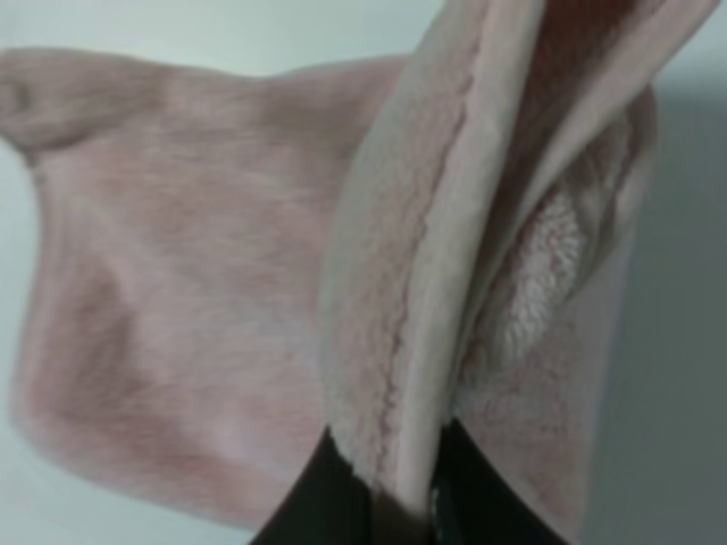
What's the distance from my viewpoint to the flat cloth at 172,285? In inches, please.
9.7
what is distance between the point at 124,173 and the flat cloth at 172,285
In inches, please.
1.7
How far is the point at 118,288 from the point at 228,341? In inches, please.
1.8
Is the gap between the camera and the point at 261,191 smaller than 20 inches? Write 1 for yes and 0 for no.
1
